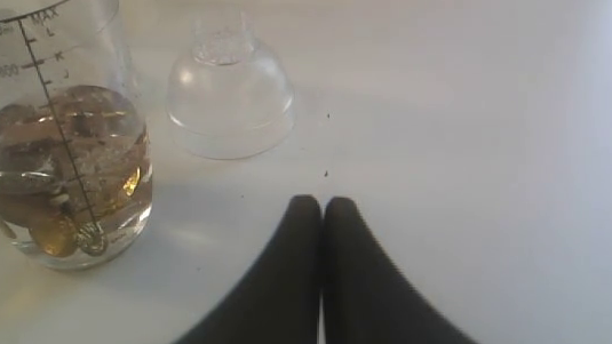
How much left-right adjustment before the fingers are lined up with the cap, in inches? Left 2.0 in
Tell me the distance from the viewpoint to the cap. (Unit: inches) About 13.7 in
